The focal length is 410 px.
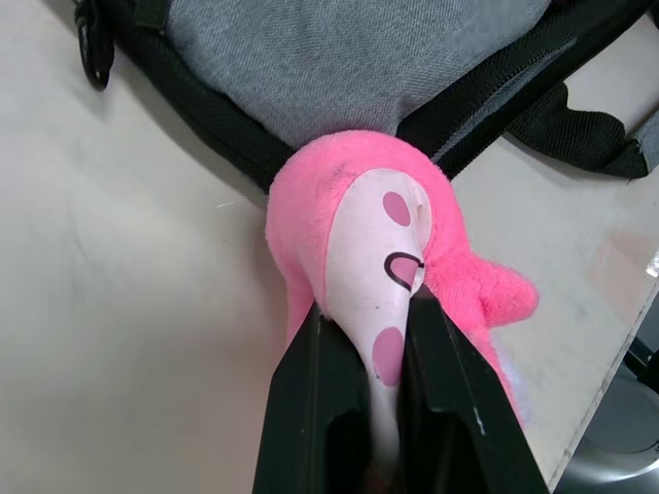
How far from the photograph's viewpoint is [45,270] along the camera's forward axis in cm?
11.0

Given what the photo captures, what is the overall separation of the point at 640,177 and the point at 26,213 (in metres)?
0.233

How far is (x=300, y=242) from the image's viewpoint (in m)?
0.077

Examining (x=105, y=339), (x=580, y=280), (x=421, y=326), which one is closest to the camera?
(x=421, y=326)

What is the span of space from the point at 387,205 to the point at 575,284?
4.56 inches

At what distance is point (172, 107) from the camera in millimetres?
131

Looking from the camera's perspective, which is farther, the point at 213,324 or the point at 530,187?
the point at 530,187

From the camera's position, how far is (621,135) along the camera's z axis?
0.587 ft

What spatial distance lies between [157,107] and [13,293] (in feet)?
0.225

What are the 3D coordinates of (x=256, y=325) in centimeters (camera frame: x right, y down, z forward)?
(-2.1, 2.3, 11.7)

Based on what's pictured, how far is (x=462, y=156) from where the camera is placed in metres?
0.149

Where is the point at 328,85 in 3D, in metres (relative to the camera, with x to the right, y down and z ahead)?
(0.000, -0.043, 0.110)

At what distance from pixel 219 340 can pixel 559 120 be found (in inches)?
6.47

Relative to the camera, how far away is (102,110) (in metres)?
0.129

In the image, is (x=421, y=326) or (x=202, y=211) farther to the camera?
(x=202, y=211)

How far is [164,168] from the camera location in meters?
0.126

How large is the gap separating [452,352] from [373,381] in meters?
0.013

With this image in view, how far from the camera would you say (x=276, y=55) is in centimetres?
11.0

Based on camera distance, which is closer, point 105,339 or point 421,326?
point 421,326

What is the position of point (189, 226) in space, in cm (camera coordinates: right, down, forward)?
(-4.2, -0.6, 12.3)

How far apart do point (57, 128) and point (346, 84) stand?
91 millimetres

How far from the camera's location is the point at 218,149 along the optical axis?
12.7 cm

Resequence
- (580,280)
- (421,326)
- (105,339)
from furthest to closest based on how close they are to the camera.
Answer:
(580,280) > (105,339) > (421,326)
